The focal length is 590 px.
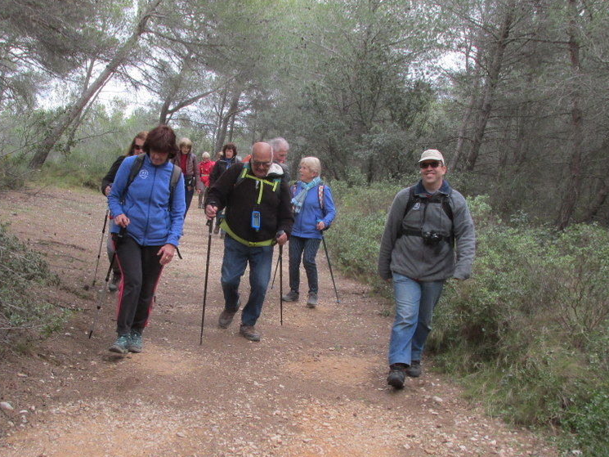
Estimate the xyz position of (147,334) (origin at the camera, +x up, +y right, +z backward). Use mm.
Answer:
(-1024, -1513, -5572)

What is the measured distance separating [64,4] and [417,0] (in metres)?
11.8

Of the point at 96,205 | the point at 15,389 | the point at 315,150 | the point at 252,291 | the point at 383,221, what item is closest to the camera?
the point at 15,389

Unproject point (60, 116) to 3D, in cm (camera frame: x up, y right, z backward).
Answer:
(107, -233, -555)

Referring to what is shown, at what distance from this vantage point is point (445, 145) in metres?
19.4

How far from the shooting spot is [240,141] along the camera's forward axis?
46.9 metres

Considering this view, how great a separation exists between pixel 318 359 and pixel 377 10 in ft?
53.1

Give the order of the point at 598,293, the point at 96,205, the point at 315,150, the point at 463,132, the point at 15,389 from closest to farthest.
the point at 15,389
the point at 598,293
the point at 96,205
the point at 463,132
the point at 315,150

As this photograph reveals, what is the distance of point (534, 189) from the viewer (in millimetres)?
19054

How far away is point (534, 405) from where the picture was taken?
413 centimetres

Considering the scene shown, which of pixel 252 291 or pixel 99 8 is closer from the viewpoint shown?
pixel 252 291

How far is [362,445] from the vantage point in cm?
376

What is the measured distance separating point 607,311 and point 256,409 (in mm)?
2849

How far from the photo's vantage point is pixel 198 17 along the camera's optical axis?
669 inches

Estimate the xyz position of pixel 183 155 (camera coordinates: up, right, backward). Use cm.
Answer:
(113, -188, -911)

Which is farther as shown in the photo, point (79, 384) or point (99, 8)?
point (99, 8)

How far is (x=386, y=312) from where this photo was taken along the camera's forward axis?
7.28m

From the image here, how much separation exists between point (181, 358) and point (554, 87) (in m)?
11.3

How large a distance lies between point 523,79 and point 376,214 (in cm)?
720

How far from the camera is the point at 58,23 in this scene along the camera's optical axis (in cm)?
940

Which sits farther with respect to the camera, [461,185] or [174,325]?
[461,185]

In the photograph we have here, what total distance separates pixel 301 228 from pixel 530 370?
11.5ft

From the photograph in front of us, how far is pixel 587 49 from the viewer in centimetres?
1236
